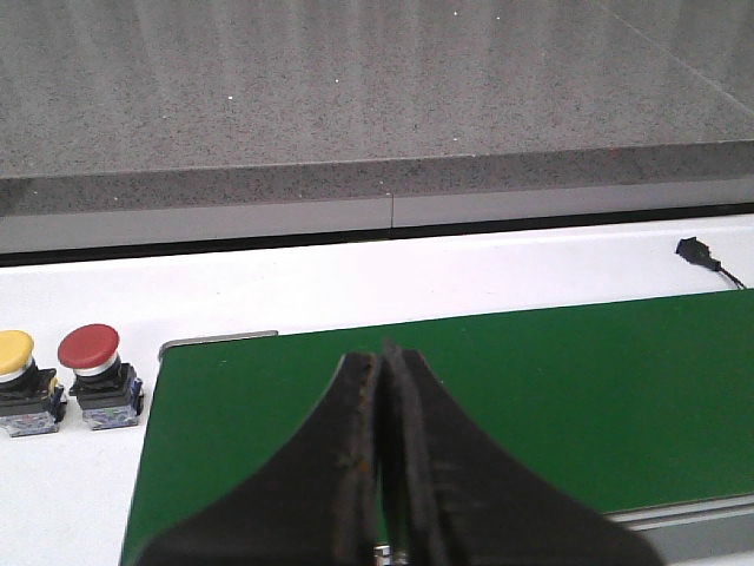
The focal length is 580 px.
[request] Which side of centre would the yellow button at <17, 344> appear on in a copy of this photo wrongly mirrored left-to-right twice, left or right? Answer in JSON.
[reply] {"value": "left"}
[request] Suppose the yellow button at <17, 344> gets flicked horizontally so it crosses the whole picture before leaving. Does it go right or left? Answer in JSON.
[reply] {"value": "right"}
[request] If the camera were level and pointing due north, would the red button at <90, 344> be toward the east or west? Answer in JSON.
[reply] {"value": "west"}
